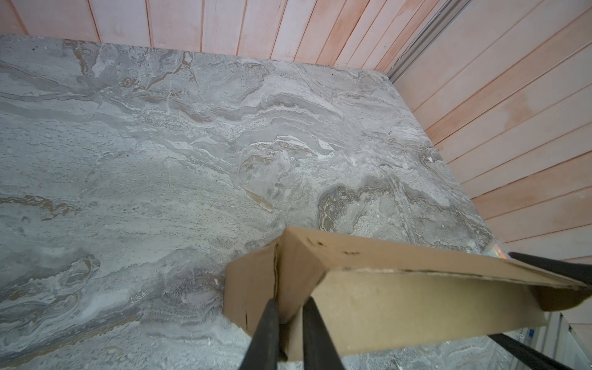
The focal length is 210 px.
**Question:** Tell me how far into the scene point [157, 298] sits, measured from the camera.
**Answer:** That's 8.2 in.

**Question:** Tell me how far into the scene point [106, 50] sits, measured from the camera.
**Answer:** That's 11.6 in.

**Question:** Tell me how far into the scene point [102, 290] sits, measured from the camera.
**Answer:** That's 7.6 in.

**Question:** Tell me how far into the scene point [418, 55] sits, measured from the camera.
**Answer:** That's 25.7 in.

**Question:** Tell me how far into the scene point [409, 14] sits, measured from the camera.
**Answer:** That's 21.4 in.

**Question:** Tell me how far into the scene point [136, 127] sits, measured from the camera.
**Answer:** That's 10.6 in.

